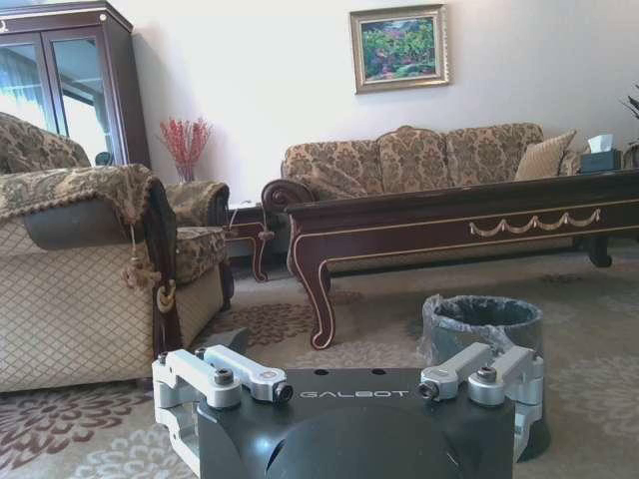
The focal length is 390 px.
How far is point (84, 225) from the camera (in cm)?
97.7
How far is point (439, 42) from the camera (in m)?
3.210
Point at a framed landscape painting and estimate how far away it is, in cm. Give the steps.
Location: (398, 48)
Edge pixels: (352, 53), (447, 44)
Apparent size = √((447 − 352)² + (53 − 44)²) = 95 px
True size ≈ 77.8 cm
Depth = focal length × true size ÷ apparent size = 390 × 77.8 ÷ 95 = 319.4 cm
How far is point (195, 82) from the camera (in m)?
3.236
